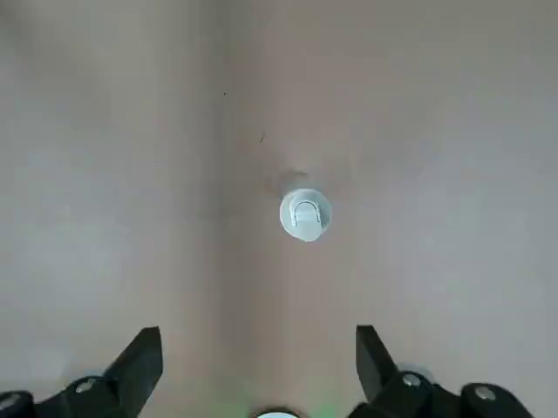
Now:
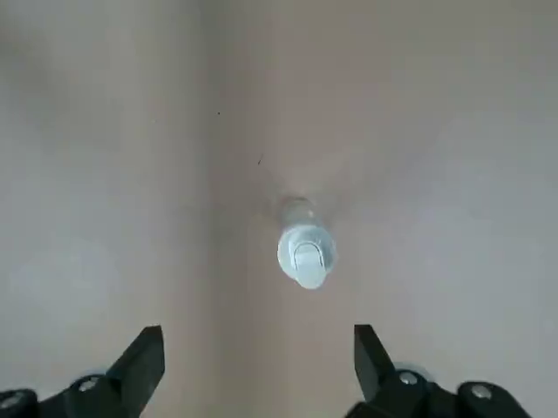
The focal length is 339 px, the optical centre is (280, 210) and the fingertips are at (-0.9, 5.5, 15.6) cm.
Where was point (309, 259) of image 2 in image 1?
[308, 217]
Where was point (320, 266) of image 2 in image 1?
[317, 223]
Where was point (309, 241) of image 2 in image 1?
[308, 200]
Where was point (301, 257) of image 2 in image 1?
[300, 214]
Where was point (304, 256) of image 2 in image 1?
[303, 213]
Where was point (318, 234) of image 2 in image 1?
[316, 197]
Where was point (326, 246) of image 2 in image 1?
[323, 208]
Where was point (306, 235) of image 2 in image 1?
[305, 196]
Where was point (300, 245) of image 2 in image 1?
[299, 203]
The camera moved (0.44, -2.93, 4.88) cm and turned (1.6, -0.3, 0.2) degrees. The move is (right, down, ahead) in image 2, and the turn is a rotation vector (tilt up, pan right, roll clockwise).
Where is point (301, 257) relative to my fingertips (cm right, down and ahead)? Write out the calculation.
Match in image 1: (300, 214)
Lens distortion: small
Corrected for the turn = (300, 214) rotated by (-1.6, 0.3, -0.2) degrees = (302, 223)
Shift in y = 223 − 257 = -34 px
Pixels from centre = 223 − 210 = 13 px
Depth = (focal length × move down − pixels from centre × move ahead) ÷ shift = (339 × (-2.93) − 13 × 4.88) ÷ (-34) = (-993.27 − 63.44) ÷ (-34) = -1056.71 ÷ (-34) = 31.1 cm
Right of the camera = (x − centre x) × depth ÷ focal length = (301 − 280) × 31.1 ÷ 339 = 1.9 cm
Down from the camera = (y − centre y) × depth ÷ focal length = (257 − 210) × 31.1 ÷ 339 = 4.3 cm
Offset = (right, down, depth) − fingertips = (1.9, 4.3, 31.1) − (-0.9, 5.5, 15.6) = (2.8, -1.2, 15.5) cm
Between the fingers? no
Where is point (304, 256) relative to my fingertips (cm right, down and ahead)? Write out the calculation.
Match in image 1: (303, 213)
Lens distortion: small
Corrected for the turn = (303, 213) rotated by (-1.6, 0.3, -0.2) degrees = (305, 222)
Shift in y = 222 − 256 = -34 px
Pixels from centre = 222 − 210 = 12 px
Depth = (focal length × move down − pixels from centre × move ahead) ÷ shift = (339 × (-2.93) − 12 × 4.88) ÷ (-34) = (-993.27 − 58.56) ÷ (-34) = -1051.83 ÷ (-34) = 30.9 cm
Right of the camera = (x − centre x) × depth ÷ focal length = (304 − 280) × 30.9 ÷ 339 = 2.2 cm
Down from the camera = (y − centre y) × depth ÷ focal length = (256 − 210) × 30.9 ÷ 339 = 4.2 cm
Offset = (right, down, depth) − fingertips = (2.2, 4.2, 30.9) − (-0.9, 5.5, 15.6) = (3.1, -1.3, 15.3) cm
Between the fingers? no
